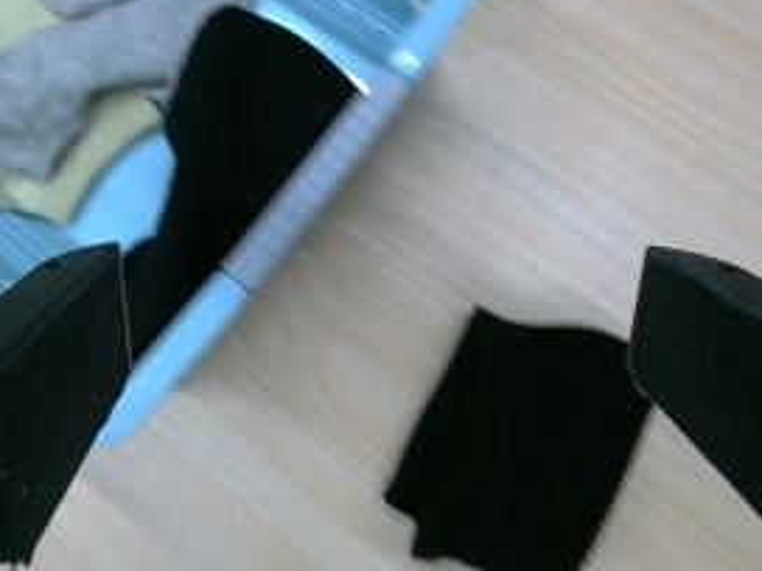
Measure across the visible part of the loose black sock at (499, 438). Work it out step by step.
Real span: about 7.9 cm
Opposite edges: (425, 404), (613, 492)
Span in the image = sqrt((613 - 425)^2 + (492 - 404)^2) = 208 px
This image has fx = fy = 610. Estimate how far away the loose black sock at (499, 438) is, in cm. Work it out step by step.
Distance = focal length * real span / span in the image = 610 * 7.9 / 208 = 23.2 cm
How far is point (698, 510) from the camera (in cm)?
23.1
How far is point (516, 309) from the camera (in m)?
0.249
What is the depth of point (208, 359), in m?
0.251
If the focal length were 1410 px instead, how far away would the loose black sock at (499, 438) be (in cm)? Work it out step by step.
Distance = focal length * real span / span in the image = 1410 * 7.9 / 208 = 53.6 cm
